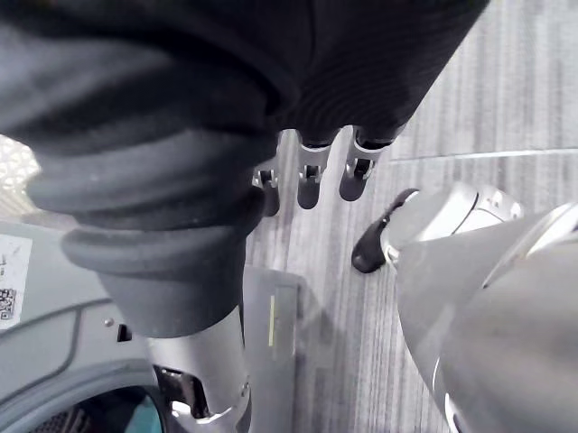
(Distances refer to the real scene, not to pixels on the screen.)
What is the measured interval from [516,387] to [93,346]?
0.289 meters

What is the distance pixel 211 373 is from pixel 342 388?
0.606 meters

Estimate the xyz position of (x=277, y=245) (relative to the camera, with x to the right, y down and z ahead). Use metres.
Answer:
(-0.008, 0.045, 0.674)

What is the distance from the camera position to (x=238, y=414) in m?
0.078

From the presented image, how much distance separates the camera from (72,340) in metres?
0.224

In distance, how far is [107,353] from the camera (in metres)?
0.249

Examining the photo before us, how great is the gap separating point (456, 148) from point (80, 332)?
660 millimetres

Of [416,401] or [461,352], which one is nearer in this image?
[461,352]

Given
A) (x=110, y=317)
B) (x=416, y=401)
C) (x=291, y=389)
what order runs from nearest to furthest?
(x=110, y=317) → (x=416, y=401) → (x=291, y=389)

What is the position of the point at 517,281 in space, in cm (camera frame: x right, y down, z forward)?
(8.2, 1.9, 9.3)

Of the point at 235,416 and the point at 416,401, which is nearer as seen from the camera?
the point at 235,416

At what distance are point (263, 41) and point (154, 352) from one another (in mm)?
66

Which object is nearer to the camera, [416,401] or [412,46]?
[412,46]

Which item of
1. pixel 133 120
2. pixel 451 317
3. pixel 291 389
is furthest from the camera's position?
pixel 291 389

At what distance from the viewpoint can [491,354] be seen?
0.088 meters

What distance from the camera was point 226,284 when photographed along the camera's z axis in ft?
0.199

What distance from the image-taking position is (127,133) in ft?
0.137

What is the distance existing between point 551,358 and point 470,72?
676 millimetres

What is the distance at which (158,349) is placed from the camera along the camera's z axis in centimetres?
6.1

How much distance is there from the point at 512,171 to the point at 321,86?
0.612 metres

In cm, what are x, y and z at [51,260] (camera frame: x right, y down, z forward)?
(-17.3, 2.5, 20.4)

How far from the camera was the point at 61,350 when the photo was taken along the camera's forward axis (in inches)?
8.57

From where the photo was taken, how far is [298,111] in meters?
0.082
